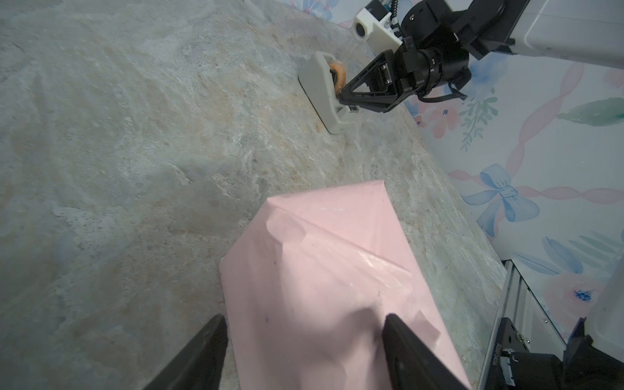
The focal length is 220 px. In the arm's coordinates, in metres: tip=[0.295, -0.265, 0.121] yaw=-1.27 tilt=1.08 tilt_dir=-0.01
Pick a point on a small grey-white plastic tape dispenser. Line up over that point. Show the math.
Small grey-white plastic tape dispenser: at (321, 88)
Going straight down, the gripper lands at: (305, 326)
Error right in the image ≈ 0.078 m
Error up in the image ≈ 0.315 m
Image right, in the arm's axes = (cos(yaw), sin(yaw)) = (cos(-1.27), sin(-1.27)) = (0.296, -0.955)
Image up, in the arm's axes = (-sin(yaw), cos(yaw)) = (0.955, 0.296)
Move = error right * image right + error up * image up = 0.078 * (0.296, -0.955) + 0.315 * (0.955, 0.296) = (0.324, 0.019) m
New position = tip + move = (0.295, -0.265) + (0.324, 0.019) = (0.619, -0.246) m
Distance to move = sqrt(0.324^2 + 0.019^2) = 0.325 m
Lined up to begin with (within 0.02 m)? 0.325 >= 0.02, so no
